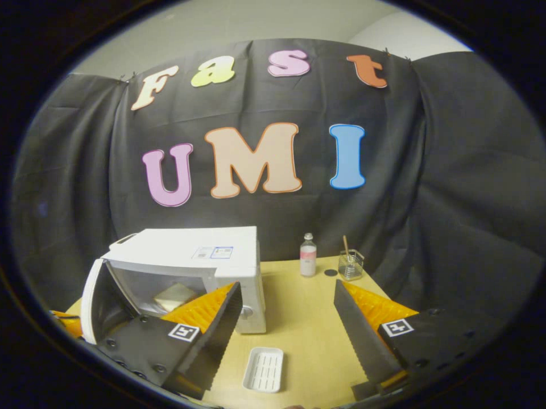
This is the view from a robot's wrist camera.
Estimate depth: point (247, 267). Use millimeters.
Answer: I'd estimate 331 mm.
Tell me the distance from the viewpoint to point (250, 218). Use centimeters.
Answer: 73.3 cm from the camera.
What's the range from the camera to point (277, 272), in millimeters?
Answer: Close to 700 mm.
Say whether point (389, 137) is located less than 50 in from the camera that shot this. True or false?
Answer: true
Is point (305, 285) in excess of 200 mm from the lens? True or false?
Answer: true
